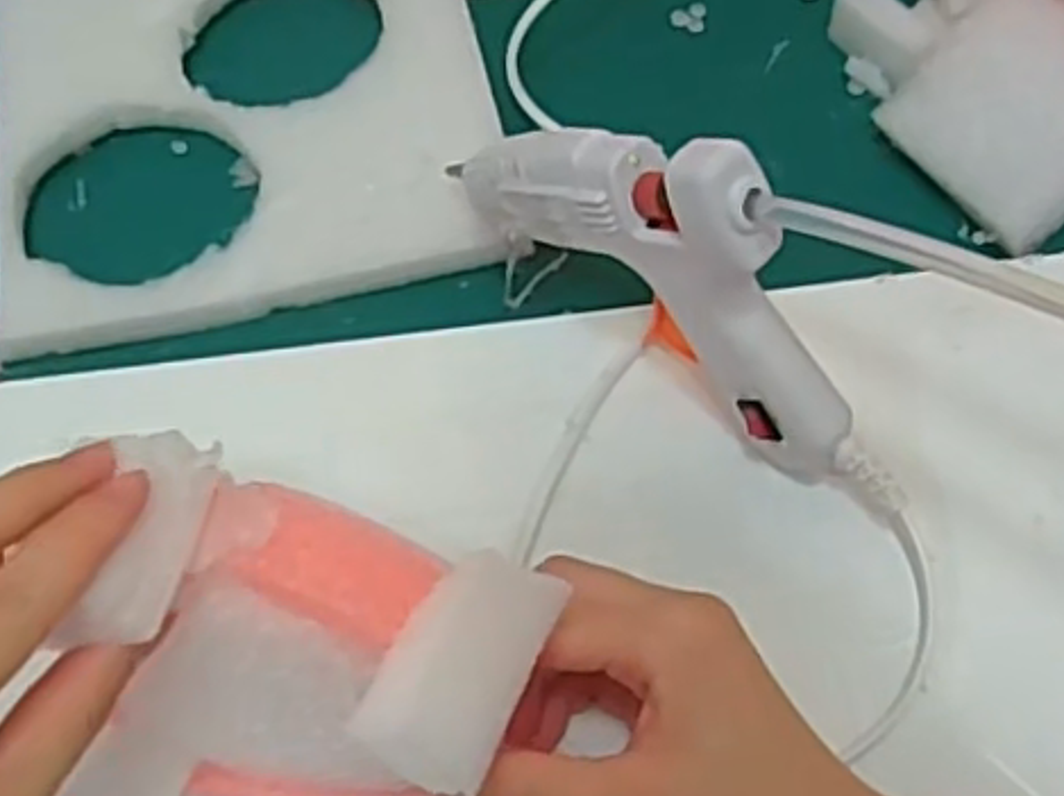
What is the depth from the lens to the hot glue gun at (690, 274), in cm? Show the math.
Edge pixels: (485, 146), (849, 438)
True size across the view ≈ 13.7 cm
Apparent size = √((849 − 485)² + (438 − 146)²) = 467 px
Focal length ≈ 1290 px
Depth = focal length × true size / apparent size = 1290 × 13.7 / 467 = 37.8 cm
